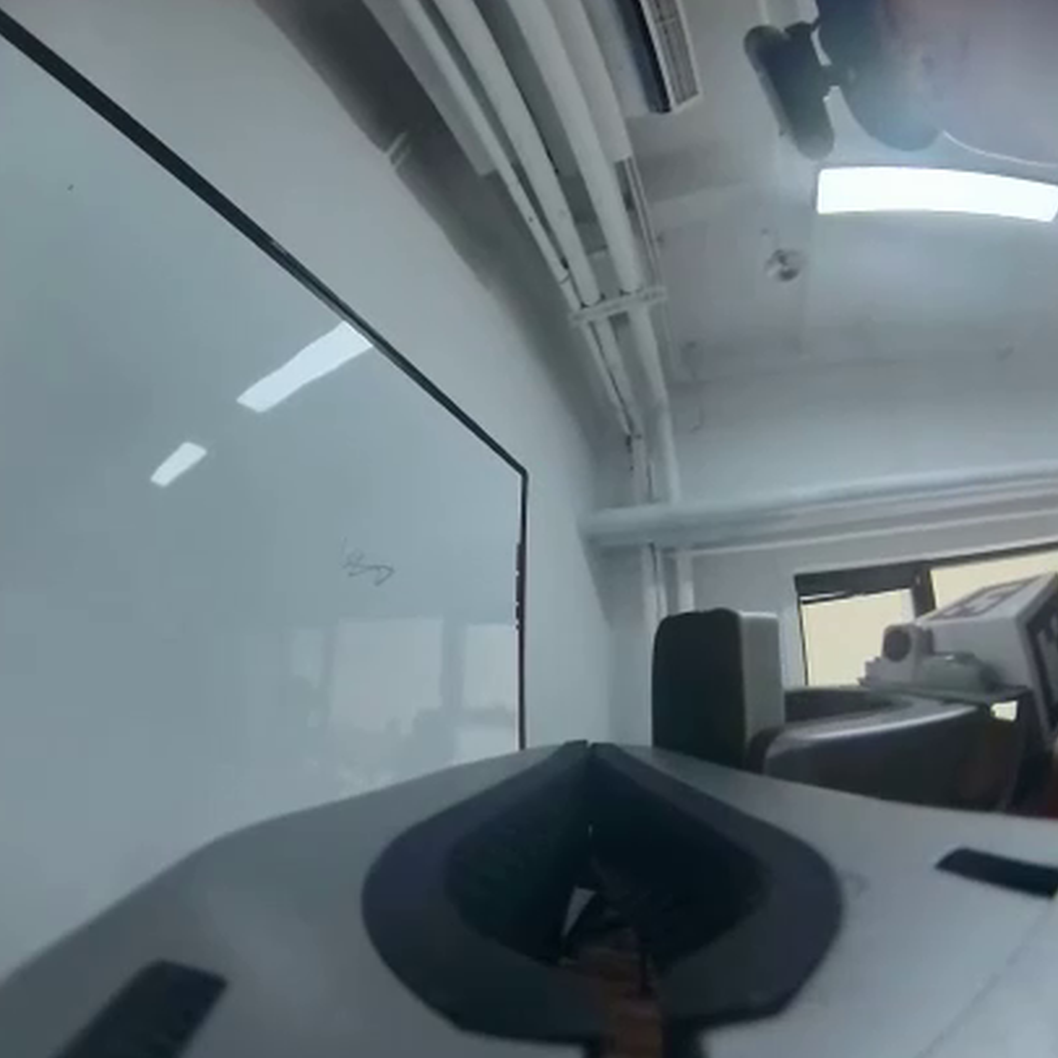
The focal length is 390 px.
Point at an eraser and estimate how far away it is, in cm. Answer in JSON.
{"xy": [710, 684], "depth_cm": 12.8}
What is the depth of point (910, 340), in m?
2.098
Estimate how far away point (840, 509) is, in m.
1.737
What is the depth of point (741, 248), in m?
1.746
